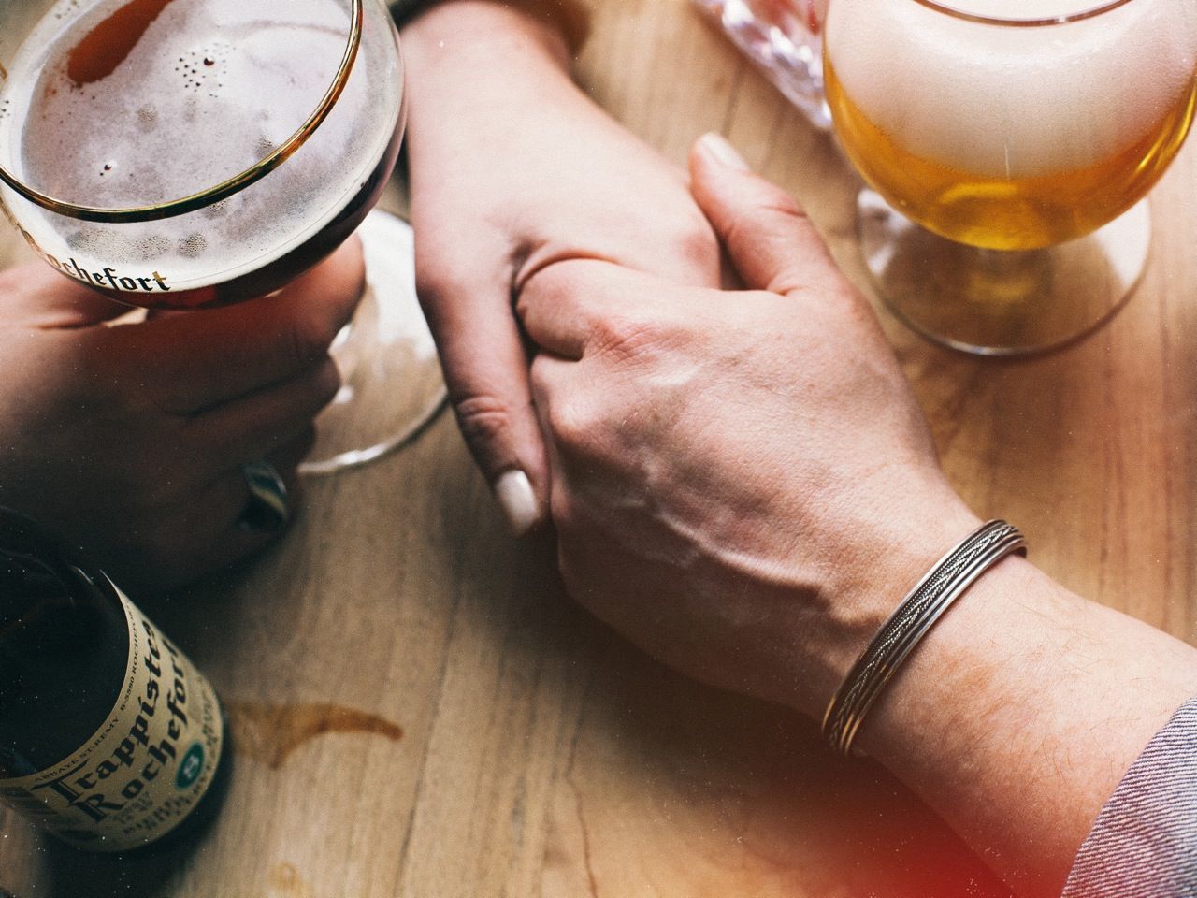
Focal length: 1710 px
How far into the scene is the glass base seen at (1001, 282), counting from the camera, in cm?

Roughly 46.4 cm from the viewpoint.

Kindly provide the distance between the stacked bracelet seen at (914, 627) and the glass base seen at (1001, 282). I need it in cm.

Straight line: 12.1 cm.

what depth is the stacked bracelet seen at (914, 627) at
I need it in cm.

38.7 cm, roughly.

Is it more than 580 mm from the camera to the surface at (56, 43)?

No.

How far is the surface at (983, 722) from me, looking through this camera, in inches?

Roughly 15.0 in from the viewpoint.

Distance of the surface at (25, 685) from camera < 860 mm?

Yes.

